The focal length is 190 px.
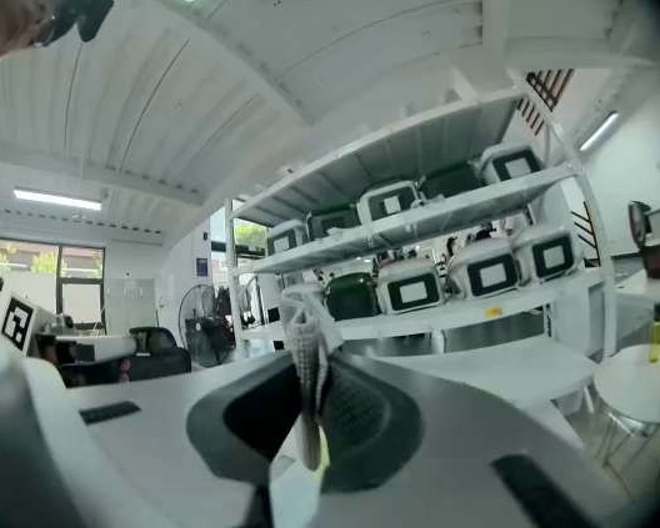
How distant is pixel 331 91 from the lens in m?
1.393

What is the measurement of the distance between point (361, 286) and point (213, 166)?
2.325 m

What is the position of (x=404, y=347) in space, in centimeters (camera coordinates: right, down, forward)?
(107.8, 119.9, 254.0)

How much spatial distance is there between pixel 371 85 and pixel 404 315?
6.451ft

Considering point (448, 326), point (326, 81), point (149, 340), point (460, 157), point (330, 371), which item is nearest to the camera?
point (330, 371)

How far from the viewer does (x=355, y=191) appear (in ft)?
4.379

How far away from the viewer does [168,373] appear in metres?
0.798

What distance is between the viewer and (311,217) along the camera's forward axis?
103.9 centimetres

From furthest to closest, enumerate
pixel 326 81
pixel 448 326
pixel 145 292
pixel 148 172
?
pixel 145 292
pixel 148 172
pixel 326 81
pixel 448 326

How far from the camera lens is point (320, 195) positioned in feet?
4.269

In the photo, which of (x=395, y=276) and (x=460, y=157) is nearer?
(x=395, y=276)

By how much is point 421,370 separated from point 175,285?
14.051ft

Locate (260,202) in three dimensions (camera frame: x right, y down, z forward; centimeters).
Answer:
(-45.8, -41.0, 116.0)

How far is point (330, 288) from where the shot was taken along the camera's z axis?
109.1cm

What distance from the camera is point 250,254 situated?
5583 mm

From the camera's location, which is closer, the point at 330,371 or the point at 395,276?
the point at 330,371

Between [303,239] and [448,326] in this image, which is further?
[303,239]

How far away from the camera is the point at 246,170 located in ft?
6.424

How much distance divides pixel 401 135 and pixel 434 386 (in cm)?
105.1

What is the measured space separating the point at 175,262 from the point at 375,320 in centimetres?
430.4

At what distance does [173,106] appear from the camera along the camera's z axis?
101.8 centimetres

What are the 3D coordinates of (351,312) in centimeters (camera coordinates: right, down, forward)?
(12.4, 27.1, 103.7)

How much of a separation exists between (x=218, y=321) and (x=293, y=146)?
1919mm
